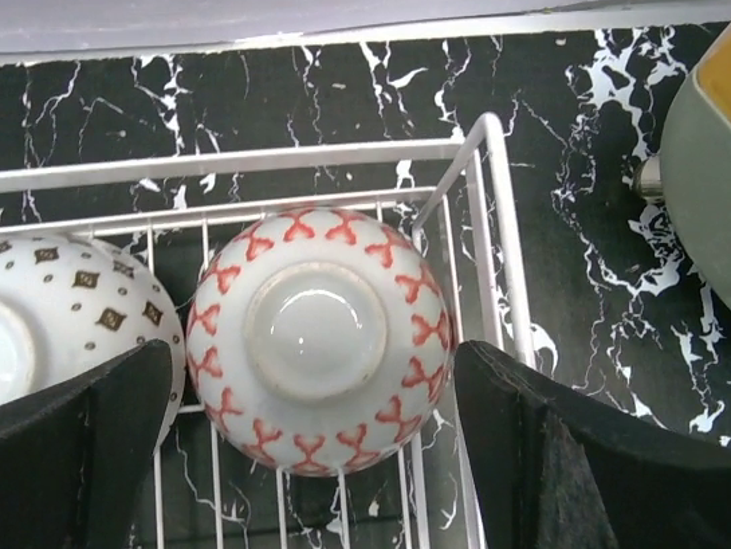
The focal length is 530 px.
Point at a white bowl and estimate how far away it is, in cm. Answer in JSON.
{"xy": [321, 329], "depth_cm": 17.7}
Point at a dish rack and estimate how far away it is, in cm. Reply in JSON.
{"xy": [464, 155], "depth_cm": 18.0}
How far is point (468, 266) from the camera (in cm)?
28.6
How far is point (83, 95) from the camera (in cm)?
29.5
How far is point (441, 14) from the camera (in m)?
0.303
